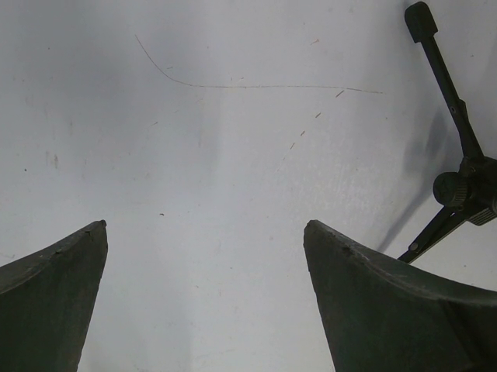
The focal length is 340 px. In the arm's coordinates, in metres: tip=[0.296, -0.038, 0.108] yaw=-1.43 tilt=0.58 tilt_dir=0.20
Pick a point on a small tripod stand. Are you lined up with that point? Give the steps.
Small tripod stand: at (477, 191)
Where the gripper would land: (212, 174)
Gap right in the picture ≈ 0.163 m
Gap up in the picture ≈ -0.001 m
Picture right, in the arm's axes = (cos(yaw), sin(yaw)) = (cos(-1.43), sin(-1.43)) = (0.140, -0.990)
Picture up, in the arm's axes = (-sin(yaw), cos(yaw)) = (0.990, 0.140)
Move = gap right × picture right + gap up × picture up = 0.163 × (0.140, -0.990) + (-0.001) × (0.990, 0.140) = (0.022, -0.162) m
Target = tip + move = (0.296, -0.038) + (0.022, -0.162) = (0.318, -0.200) m
Distance to move = √(0.022² + (-0.162)²) = 0.163 m
Lined up (within 0.02 m)? 0.163 ≥ 0.02, so no
